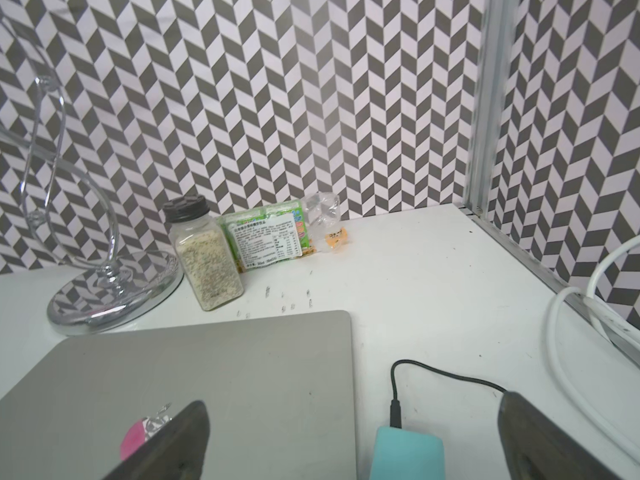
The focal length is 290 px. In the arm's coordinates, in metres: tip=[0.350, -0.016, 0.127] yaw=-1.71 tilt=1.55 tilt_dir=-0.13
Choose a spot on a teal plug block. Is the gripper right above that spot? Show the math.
Teal plug block: at (407, 460)
Where the gripper would land: below the image
Gap right in the image ≈ 0.037 m
Gap up in the image ≈ 0.029 m
Image right, in the arm's axes = (cos(yaw), sin(yaw)) = (cos(-1.71), sin(-1.71)) = (-0.139, -0.990)
Image up, in the arm's axes = (-sin(yaw), cos(yaw)) = (0.990, -0.139)
Move = gap right * image right + gap up * image up = 0.037 * (-0.139, -0.990) + 0.029 * (0.990, -0.139) = (0.024, -0.041) m
New position = tip + move = (0.350, -0.016) + (0.024, -0.041) = (0.374, -0.057) m
Distance to move = sqrt(0.024^2 + (-0.041)^2) = 0.048 m
Lined up (within 0.02 m)? 0.048 >= 0.02, so no
